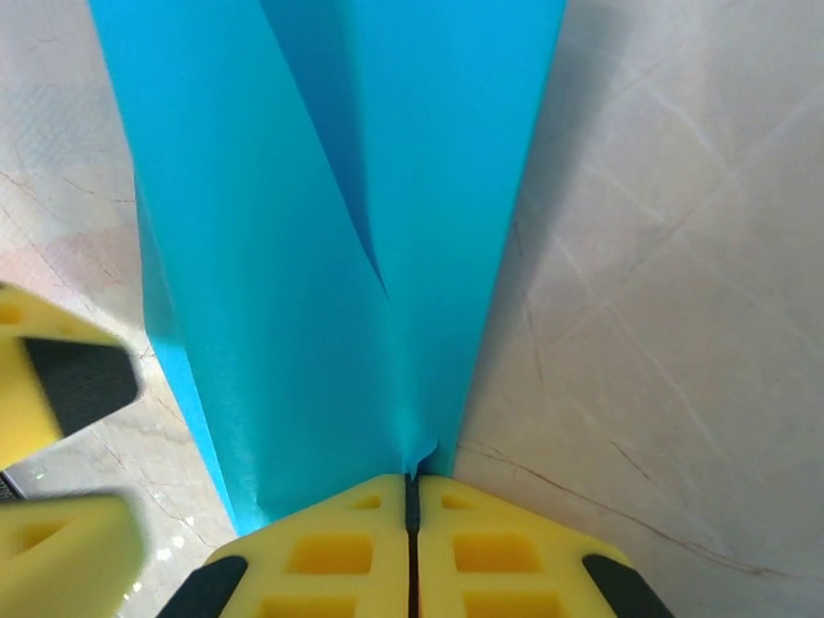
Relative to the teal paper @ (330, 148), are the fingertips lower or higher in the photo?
lower
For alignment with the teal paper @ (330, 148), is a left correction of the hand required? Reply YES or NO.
YES
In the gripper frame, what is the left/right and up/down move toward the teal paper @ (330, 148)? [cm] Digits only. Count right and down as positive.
(-1.2, -6.1)
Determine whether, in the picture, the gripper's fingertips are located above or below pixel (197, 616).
above
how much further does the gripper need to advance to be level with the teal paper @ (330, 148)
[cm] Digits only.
0.7
